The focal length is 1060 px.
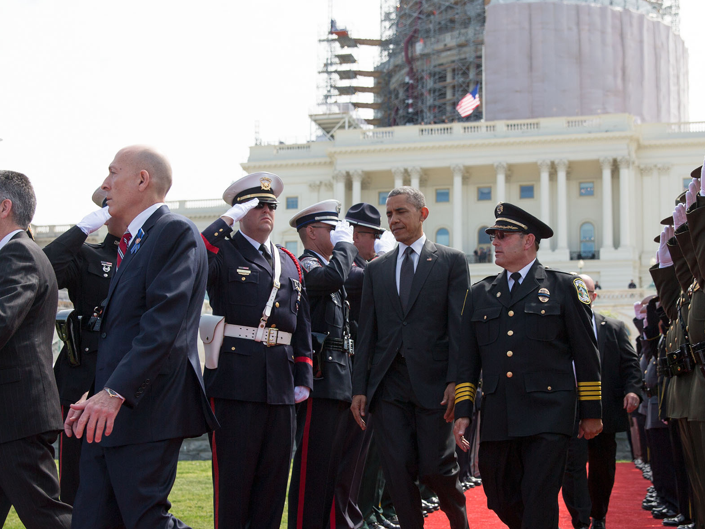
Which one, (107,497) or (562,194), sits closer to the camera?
(107,497)

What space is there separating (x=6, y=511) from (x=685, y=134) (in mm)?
71444

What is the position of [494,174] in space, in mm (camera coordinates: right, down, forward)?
(9944, -6279, 74828)

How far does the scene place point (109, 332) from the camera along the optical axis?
14.4 ft

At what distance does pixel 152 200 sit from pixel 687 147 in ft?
233

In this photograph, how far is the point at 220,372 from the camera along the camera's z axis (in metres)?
6.34

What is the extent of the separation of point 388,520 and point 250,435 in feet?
14.2

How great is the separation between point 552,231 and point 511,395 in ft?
3.14

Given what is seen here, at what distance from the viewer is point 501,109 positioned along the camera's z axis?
76055 millimetres

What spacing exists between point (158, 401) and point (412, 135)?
70.0 m

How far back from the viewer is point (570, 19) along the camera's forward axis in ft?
245

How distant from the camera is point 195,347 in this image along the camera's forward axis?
4480mm

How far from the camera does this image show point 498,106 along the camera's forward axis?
76061 mm

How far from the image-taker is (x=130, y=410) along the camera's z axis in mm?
4156

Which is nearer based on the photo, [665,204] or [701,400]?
[701,400]

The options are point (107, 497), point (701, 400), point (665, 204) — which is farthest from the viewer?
point (665, 204)

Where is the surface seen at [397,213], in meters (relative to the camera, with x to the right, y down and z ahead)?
(0.29, -0.33, 6.92)

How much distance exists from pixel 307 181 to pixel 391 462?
69467mm

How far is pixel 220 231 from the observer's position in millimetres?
6633

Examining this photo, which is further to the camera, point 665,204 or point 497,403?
point 665,204

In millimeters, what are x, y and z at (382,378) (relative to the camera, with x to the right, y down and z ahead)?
(189, 728, 6717)

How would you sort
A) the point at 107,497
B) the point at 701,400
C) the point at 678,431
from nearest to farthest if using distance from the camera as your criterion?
1. the point at 107,497
2. the point at 701,400
3. the point at 678,431

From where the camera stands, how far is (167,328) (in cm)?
415
